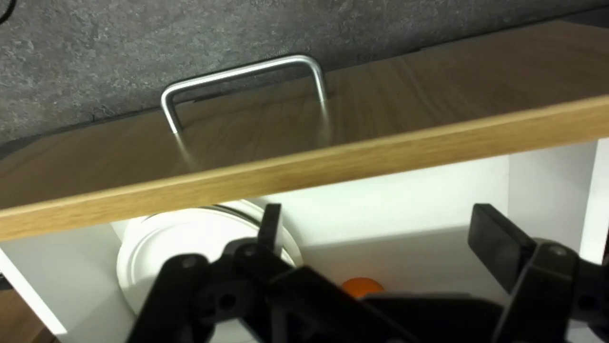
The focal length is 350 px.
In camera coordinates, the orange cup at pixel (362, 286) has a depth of thirty-five centimetres.
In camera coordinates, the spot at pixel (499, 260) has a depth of thirteen centimetres.
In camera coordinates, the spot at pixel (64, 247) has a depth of thirty centimetres.
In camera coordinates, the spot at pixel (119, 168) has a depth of twenty centimetres.
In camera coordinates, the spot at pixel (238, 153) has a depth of eighteen centimetres.
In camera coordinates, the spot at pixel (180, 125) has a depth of twenty-four centimetres.
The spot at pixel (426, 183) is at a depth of thirty centimetres.
